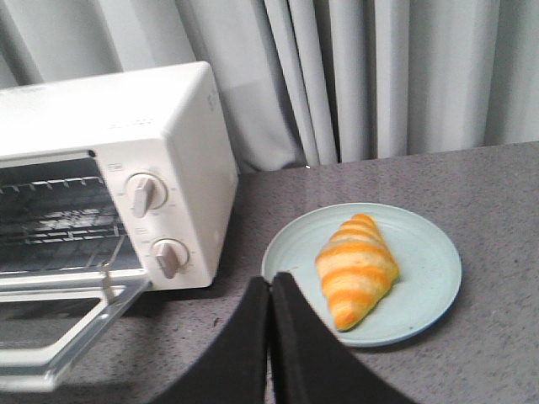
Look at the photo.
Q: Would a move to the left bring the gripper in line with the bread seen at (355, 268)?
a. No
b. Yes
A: a
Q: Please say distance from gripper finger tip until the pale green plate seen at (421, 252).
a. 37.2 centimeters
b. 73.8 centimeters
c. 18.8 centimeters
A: a
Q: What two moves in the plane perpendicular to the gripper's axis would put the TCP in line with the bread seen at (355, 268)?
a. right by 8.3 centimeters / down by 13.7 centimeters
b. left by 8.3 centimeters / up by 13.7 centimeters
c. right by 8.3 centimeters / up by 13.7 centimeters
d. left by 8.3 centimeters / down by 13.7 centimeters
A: a
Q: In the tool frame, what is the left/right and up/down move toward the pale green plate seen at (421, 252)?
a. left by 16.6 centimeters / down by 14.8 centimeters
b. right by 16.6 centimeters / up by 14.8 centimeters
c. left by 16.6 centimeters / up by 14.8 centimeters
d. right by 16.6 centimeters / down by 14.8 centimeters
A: d
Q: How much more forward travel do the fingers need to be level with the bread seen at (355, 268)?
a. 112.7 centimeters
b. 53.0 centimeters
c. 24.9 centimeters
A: c
